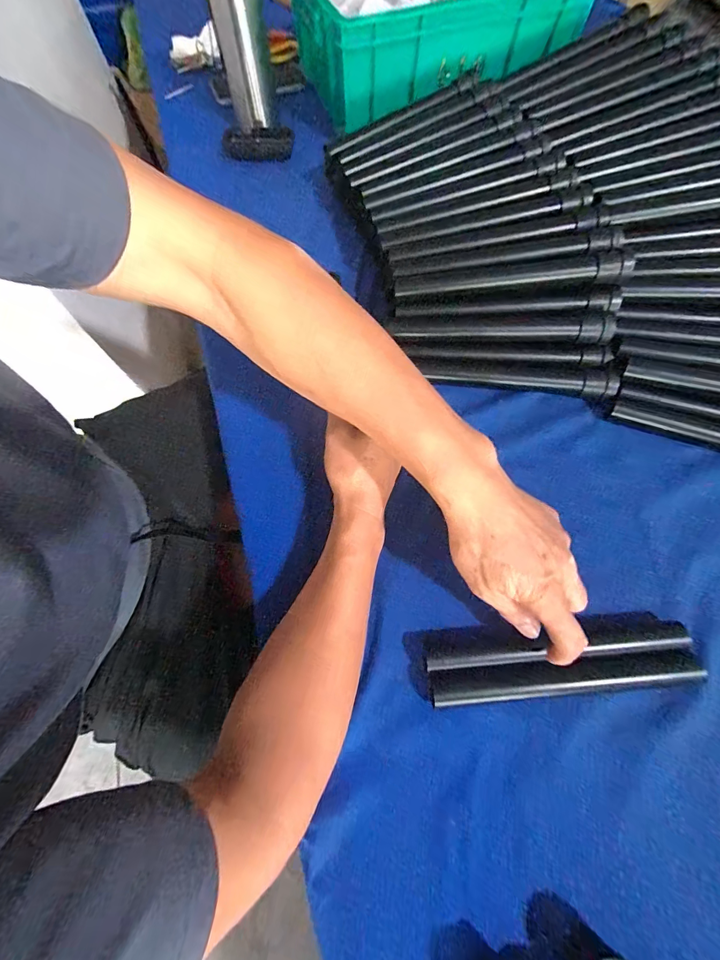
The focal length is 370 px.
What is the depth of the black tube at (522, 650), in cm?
31.9
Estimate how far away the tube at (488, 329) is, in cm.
42.2
